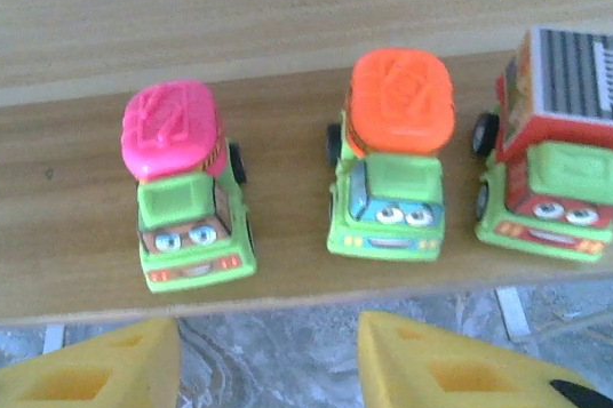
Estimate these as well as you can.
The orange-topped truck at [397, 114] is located 2.3 inches from the end effector's fingertips.
